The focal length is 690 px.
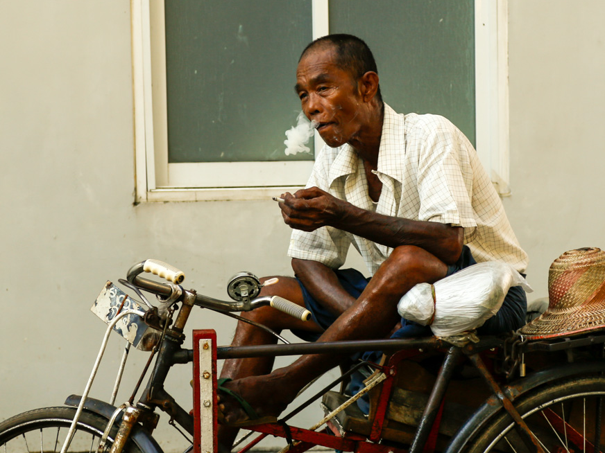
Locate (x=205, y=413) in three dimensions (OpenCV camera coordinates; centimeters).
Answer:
(-27, 53, 194)

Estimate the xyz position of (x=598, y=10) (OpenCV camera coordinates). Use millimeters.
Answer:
(1413, -1035, 3393)

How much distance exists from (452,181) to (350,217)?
364 mm

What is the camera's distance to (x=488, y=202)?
243 cm

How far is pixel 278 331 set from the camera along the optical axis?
2.39 m

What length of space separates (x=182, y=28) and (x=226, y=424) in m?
2.09

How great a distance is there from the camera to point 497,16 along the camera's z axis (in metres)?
3.40

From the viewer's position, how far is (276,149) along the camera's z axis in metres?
3.46

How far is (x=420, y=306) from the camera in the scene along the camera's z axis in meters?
1.98

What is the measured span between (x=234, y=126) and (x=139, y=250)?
2.53 ft

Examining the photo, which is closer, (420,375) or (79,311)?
(420,375)

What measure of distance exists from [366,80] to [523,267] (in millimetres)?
842

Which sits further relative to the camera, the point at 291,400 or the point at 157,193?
the point at 157,193

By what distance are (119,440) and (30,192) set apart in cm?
164

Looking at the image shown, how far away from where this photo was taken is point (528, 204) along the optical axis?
11.2ft

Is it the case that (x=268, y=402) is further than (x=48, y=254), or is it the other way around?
(x=48, y=254)

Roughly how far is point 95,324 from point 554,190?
2.27m

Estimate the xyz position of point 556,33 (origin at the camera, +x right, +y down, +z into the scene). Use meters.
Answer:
(1.21, -0.93, 3.39)

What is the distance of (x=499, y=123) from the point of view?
3.41 m

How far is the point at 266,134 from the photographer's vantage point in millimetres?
3448

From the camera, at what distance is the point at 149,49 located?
127 inches
